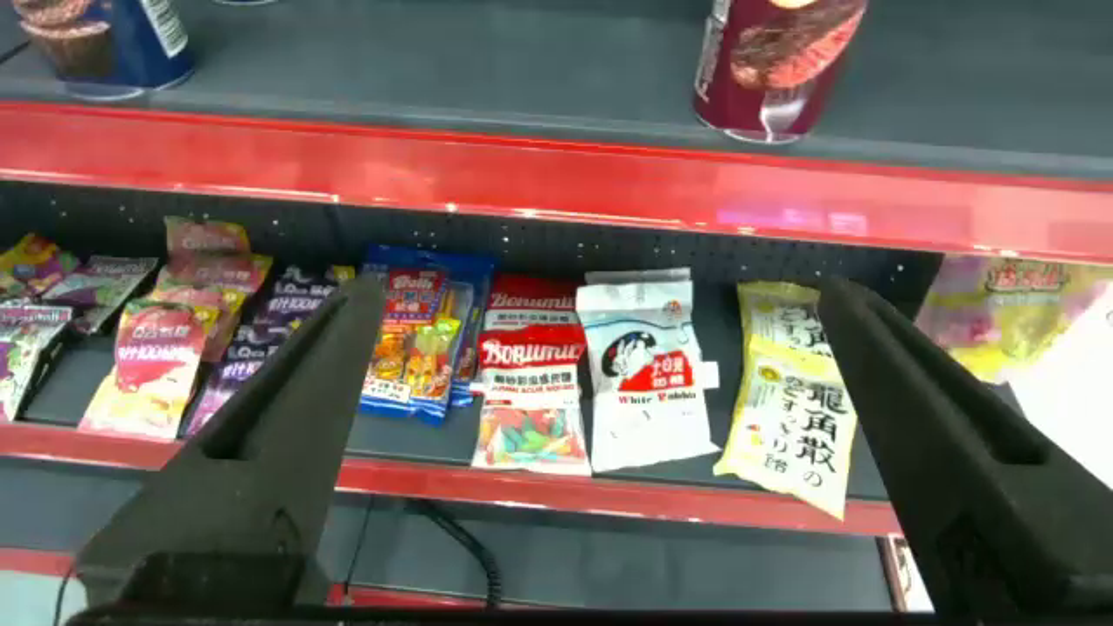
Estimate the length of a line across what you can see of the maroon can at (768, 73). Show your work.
True span ≈ 6.1 cm
Edges: (698, 73), (837, 73)
Span in pixels = 837 - 698 = 139 px
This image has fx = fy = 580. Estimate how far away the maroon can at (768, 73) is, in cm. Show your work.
Distance = focal length * true span / span in pixels = 580 * 6.1 / 139 = 25.5 cm
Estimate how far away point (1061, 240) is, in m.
0.291
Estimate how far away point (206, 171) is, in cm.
29.8
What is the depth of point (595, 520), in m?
0.978
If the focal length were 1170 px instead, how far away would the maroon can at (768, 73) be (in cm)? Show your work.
Distance = focal length * true span / span in pixels = 1170 * 6.1 / 139 = 51.3 cm
